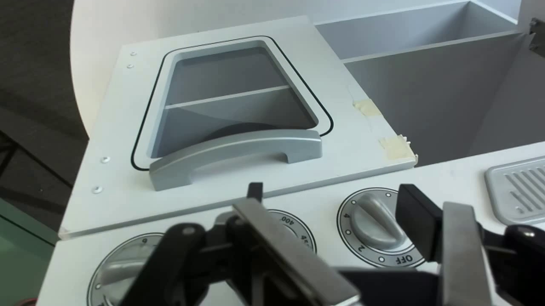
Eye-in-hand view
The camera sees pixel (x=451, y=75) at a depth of 0.392 meters.
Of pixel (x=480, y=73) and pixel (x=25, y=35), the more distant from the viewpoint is pixel (x=25, y=35).
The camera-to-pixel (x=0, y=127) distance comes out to 1.256 meters.
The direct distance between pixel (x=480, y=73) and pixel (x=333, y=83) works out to 0.232 meters.
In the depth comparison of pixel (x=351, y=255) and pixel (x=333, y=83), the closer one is pixel (x=351, y=255).
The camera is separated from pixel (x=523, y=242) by 0.109 meters.
